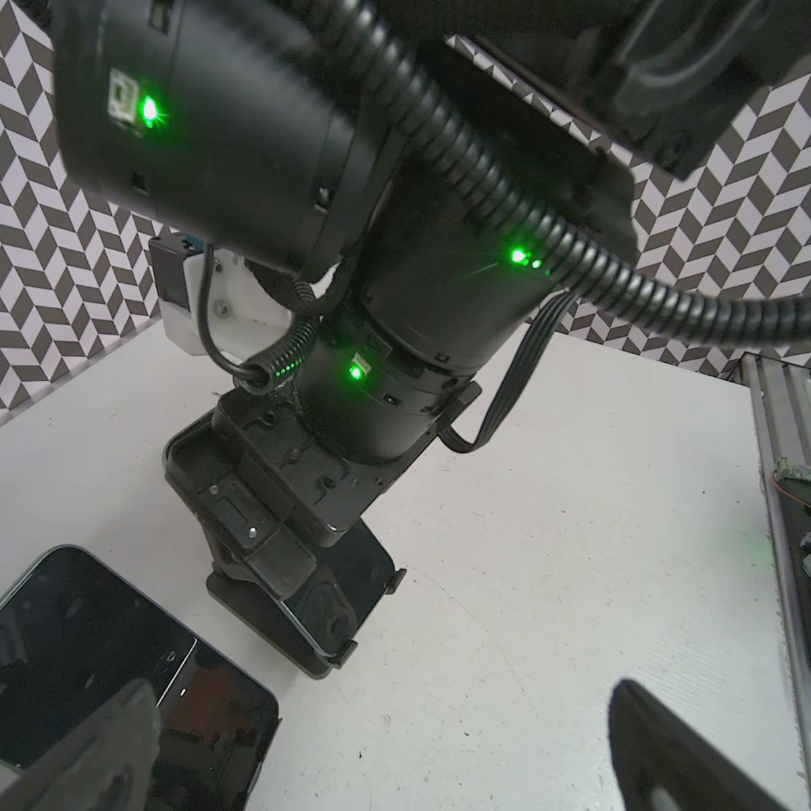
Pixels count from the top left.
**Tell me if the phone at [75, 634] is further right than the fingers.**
No.

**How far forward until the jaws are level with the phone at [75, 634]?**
3.0 in.

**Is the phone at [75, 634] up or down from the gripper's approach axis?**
Down.

